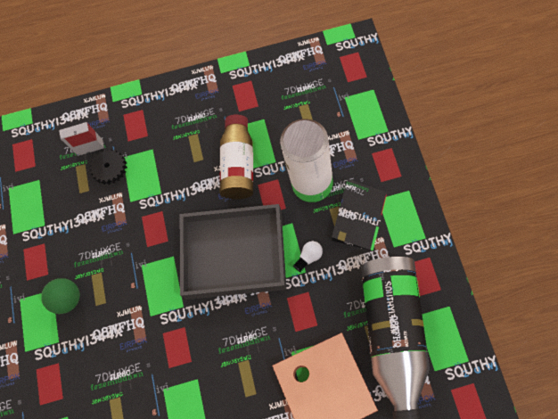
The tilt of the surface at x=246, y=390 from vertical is 90°.
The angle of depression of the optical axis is 69°.
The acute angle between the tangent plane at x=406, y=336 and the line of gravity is 76°.
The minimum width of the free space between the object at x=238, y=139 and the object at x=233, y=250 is 21 millimeters.
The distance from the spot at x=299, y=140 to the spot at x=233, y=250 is 182 millimeters.
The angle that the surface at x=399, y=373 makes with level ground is 28°.
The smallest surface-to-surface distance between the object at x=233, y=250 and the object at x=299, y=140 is 27 millimeters.
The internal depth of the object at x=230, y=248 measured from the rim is 21 millimeters.
